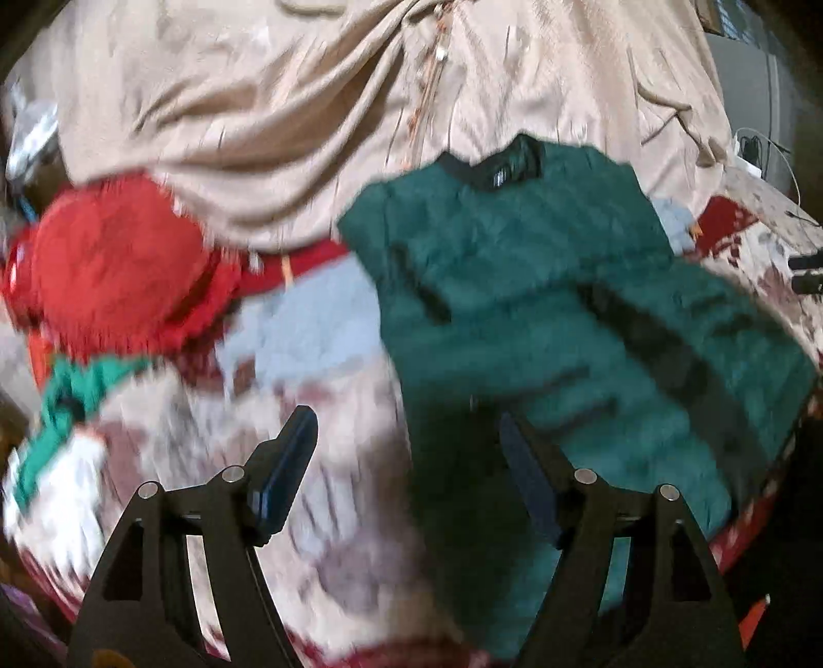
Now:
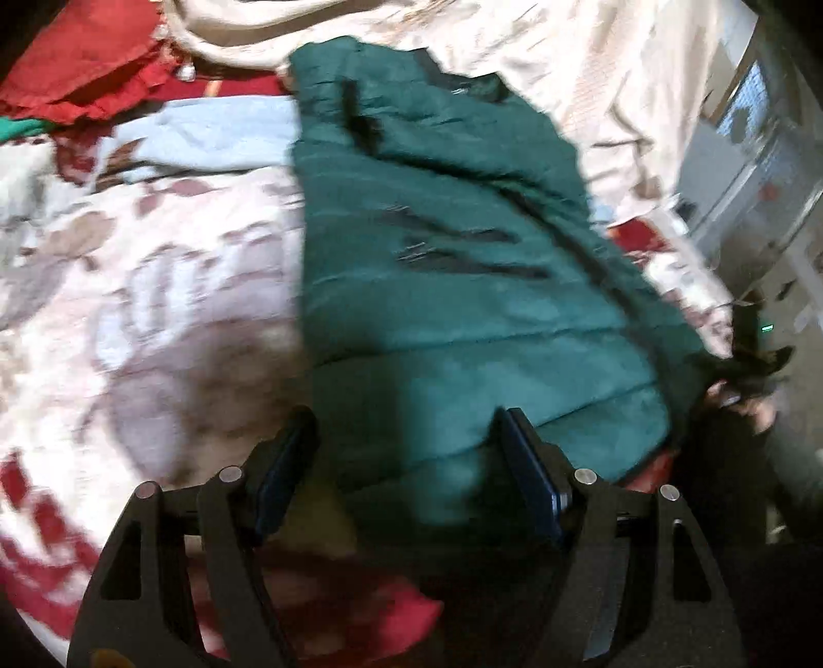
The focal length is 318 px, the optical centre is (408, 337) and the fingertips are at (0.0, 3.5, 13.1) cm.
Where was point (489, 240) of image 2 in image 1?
[563, 389]
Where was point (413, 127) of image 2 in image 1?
[473, 271]
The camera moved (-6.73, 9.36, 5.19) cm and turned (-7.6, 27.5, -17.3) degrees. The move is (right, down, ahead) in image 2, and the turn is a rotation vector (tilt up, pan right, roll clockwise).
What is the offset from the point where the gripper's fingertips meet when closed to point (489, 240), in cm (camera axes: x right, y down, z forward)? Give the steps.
In image 1: (563, 389)
Lens distortion: too large to triangulate
Depth ≈ 21.0 cm
Right of the camera ≈ 5.6 cm
Down from the camera ≈ -6.8 cm
Offset = (right, down, depth) - fingertips = (5.6, -6.8, 21.0) - (0.0, 3.5, 13.1) = (5.6, -10.3, 7.9) cm
Between the fingers? no
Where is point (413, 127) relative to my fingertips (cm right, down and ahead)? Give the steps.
In image 1: (473, 271)
Lens distortion: too large to triangulate
Depth ≈ 25.4 cm
Right of the camera ≈ 0.5 cm
Down from the camera ≈ -20.0 cm
Offset = (right, down, depth) - fingertips = (0.5, -20.0, 25.4) - (0.0, 3.5, 13.1) = (0.5, -23.5, 12.3) cm
Between the fingers? no
